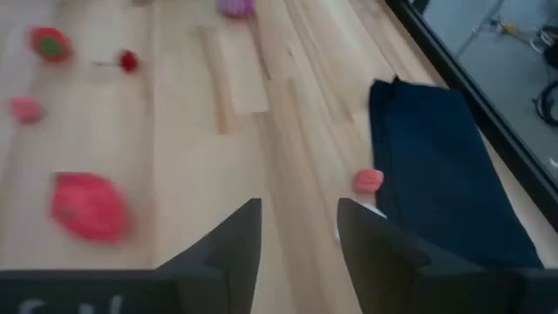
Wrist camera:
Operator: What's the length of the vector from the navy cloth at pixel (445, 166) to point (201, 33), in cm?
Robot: 35.9 cm
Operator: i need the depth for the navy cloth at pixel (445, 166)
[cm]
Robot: 29.8 cm
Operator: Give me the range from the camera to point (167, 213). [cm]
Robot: 26.2 cm
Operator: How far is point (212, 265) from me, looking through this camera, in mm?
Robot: 58 mm
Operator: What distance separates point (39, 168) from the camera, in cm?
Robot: 27.6 cm
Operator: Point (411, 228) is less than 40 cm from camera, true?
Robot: Yes
